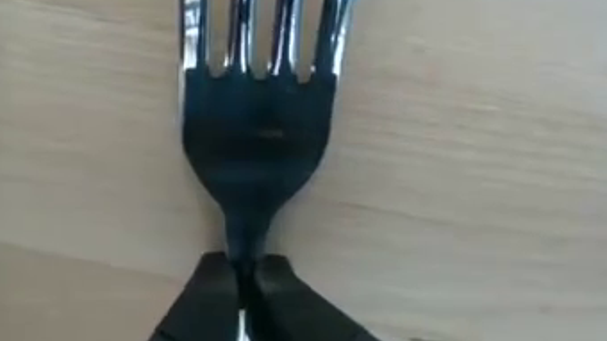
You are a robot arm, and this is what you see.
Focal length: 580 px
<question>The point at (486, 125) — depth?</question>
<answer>0.110 metres.</answer>
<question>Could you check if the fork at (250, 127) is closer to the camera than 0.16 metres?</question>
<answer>Yes.</answer>
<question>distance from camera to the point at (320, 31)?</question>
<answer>0.101 metres.</answer>
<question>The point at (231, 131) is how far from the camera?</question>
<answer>0.101 metres.</answer>
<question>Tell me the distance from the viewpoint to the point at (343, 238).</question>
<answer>0.115 metres.</answer>
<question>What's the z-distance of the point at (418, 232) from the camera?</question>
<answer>0.116 metres.</answer>
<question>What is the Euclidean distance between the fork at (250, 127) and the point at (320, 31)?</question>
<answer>0.020 metres.</answer>
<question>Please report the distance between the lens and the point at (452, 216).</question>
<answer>0.115 metres.</answer>
